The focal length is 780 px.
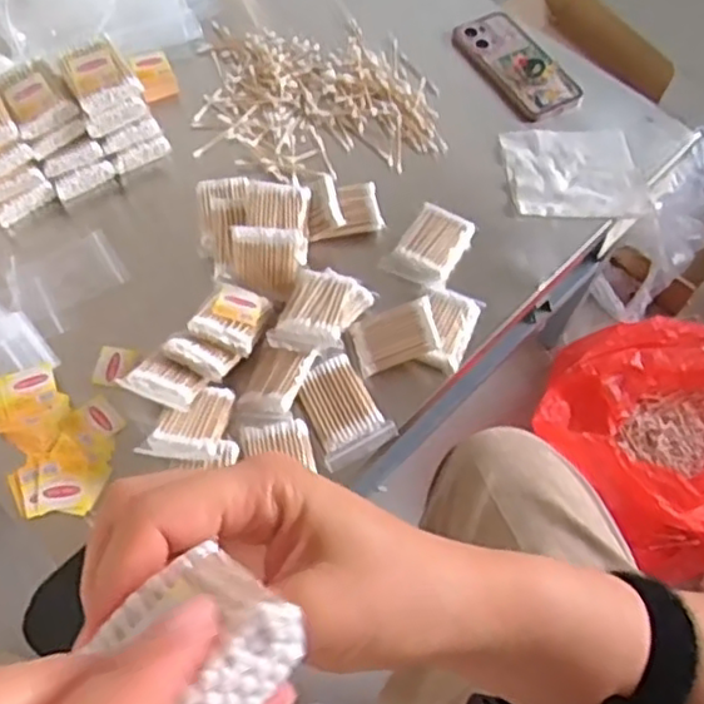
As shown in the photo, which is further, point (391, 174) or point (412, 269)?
point (391, 174)

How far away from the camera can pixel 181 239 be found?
806 mm

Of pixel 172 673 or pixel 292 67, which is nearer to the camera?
pixel 172 673

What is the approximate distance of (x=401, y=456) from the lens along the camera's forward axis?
2.949 ft

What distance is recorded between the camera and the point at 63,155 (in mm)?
733

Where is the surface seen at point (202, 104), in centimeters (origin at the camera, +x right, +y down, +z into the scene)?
(-16.0, -26.5, 83.7)

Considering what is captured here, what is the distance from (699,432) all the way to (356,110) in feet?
2.258

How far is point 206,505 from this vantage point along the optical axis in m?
0.238

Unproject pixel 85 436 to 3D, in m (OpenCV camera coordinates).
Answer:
(-0.222, 0.071, 0.654)

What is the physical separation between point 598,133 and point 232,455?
1.771 feet

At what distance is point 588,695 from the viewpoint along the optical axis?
0.926 ft

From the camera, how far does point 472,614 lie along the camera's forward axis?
259 millimetres

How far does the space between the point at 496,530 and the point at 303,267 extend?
289 millimetres

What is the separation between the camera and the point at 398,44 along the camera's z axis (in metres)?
0.896

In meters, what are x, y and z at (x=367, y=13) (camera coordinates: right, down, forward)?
(0.018, -0.396, 0.912)

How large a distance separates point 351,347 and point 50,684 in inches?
21.66

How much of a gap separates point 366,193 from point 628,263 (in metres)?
0.698

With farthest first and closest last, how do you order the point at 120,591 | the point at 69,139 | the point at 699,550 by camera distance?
1. the point at 699,550
2. the point at 69,139
3. the point at 120,591

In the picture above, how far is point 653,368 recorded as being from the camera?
3.628 feet

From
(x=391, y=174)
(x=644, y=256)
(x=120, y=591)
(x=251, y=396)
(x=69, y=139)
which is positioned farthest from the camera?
(x=644, y=256)

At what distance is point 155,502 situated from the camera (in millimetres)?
233

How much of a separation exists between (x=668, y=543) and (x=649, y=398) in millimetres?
207

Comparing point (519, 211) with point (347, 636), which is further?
point (519, 211)
